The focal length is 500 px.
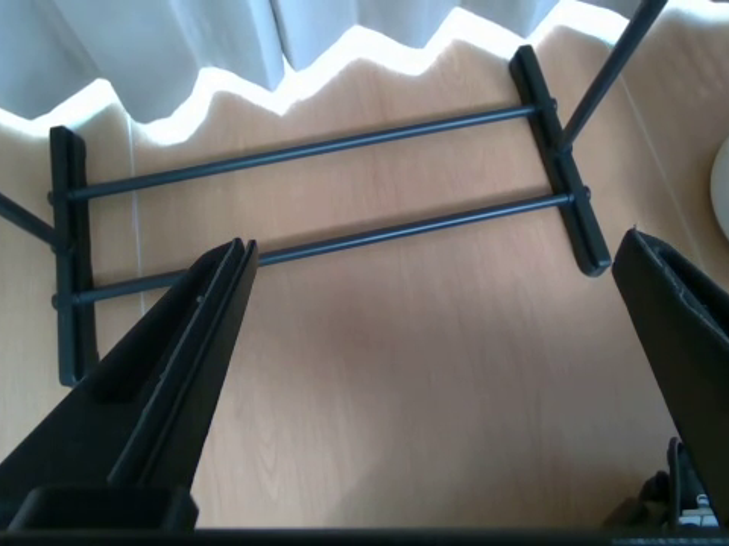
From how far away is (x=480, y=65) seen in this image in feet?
2.806

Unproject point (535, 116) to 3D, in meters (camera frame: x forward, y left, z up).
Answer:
(0.801, -0.281, 0.259)

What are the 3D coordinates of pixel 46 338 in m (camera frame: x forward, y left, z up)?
(0.741, 0.455, -0.095)

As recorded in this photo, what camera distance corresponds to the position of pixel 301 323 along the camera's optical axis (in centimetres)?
72.6

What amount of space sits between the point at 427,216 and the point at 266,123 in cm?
31.0

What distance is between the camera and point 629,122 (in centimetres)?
81.2

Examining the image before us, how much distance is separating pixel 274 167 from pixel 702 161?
70.2 cm

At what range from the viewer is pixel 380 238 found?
0.748 meters

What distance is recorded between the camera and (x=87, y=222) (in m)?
0.789

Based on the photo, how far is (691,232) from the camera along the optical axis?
0.742 m

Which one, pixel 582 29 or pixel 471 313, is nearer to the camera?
pixel 471 313

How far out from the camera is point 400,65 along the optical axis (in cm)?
86.0

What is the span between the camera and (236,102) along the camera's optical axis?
2.787 ft

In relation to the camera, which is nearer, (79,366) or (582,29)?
(79,366)

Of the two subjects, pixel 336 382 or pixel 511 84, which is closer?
pixel 336 382

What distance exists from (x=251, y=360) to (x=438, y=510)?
1.062ft

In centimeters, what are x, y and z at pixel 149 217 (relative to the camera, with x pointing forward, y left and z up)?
(79.0, 33.0, 8.6)

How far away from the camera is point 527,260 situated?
73.8cm

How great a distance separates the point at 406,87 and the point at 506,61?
185mm

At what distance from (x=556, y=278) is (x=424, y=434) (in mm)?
300

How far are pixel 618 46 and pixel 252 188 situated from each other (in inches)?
21.36
